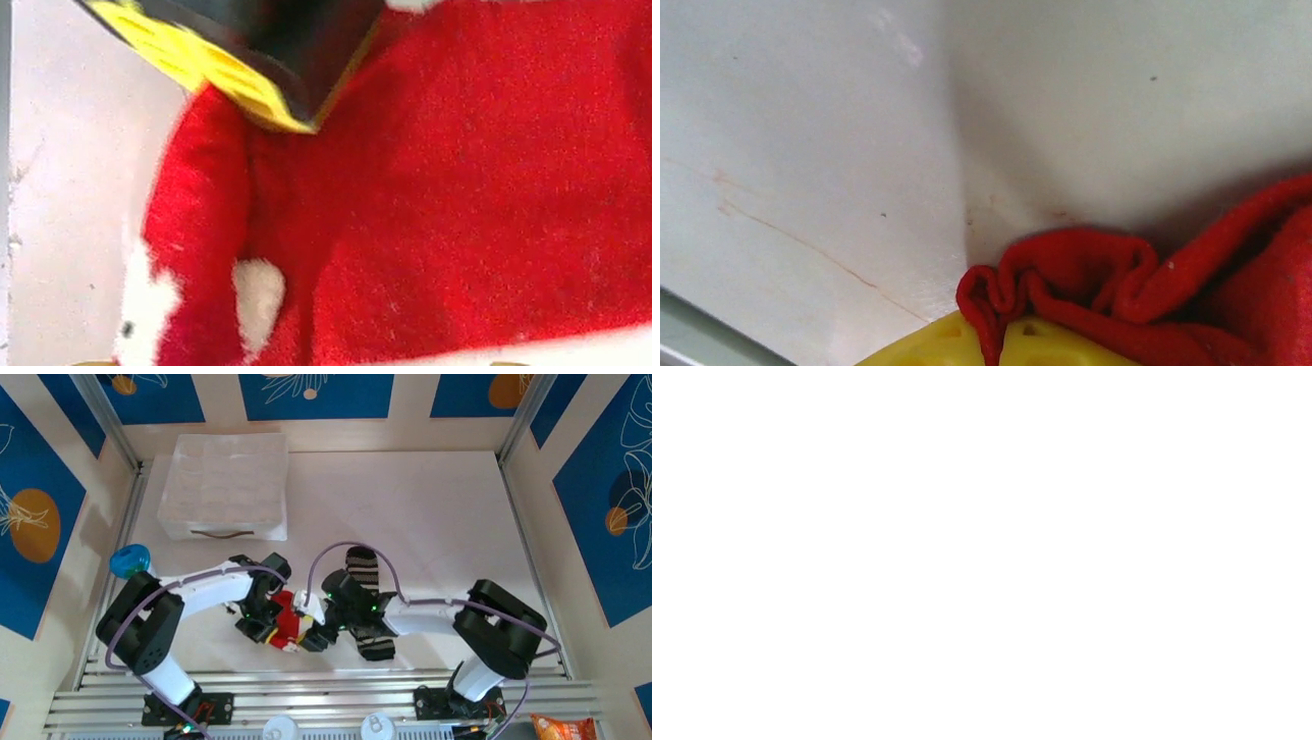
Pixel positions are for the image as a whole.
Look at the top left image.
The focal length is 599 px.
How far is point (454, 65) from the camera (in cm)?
15.8
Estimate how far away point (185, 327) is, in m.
0.120
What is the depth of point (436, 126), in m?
0.154
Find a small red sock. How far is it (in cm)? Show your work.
Pixel: (513, 166)
Edges: (411, 12), (483, 347)
Size in pixels = sqrt((483 - 411)**2 + (347 - 12)**2) = 343 px
True size ~ 9.0 cm
Distance = focal length * true size / size in pixels = 599 * 9.0 / 343 = 15.7 cm
